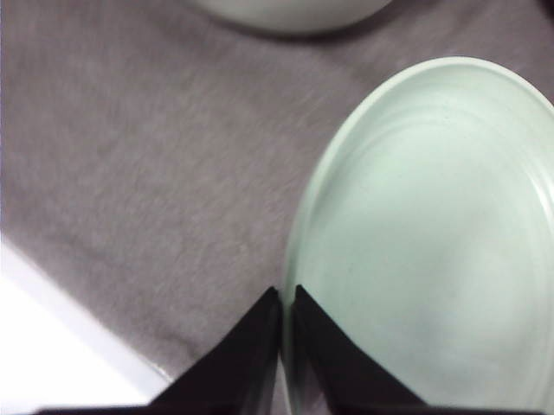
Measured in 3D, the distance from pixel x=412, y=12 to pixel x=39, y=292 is thirty-five centimetres.
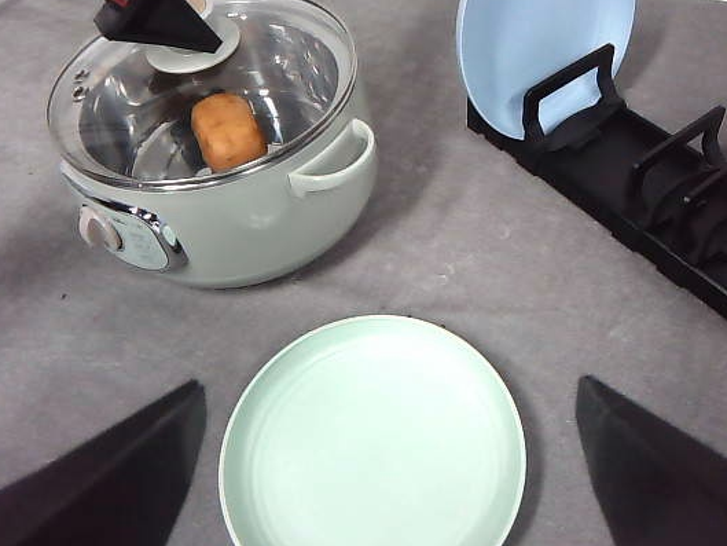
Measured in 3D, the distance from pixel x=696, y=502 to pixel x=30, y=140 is seventy-five centimetres.
